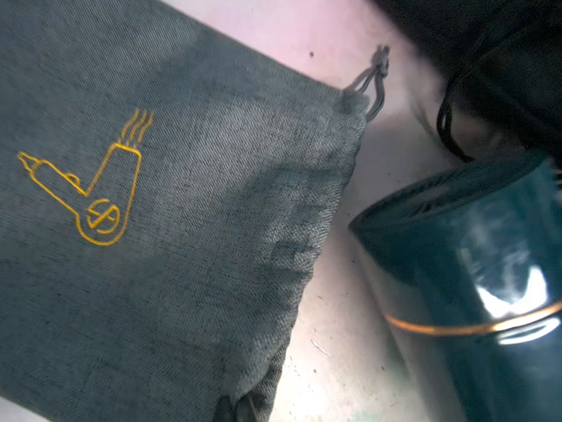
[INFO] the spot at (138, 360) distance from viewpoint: 12.0 cm
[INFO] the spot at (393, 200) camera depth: 13.1 cm
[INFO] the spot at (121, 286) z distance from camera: 12.6 cm
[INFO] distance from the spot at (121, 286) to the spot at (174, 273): 2.7 cm
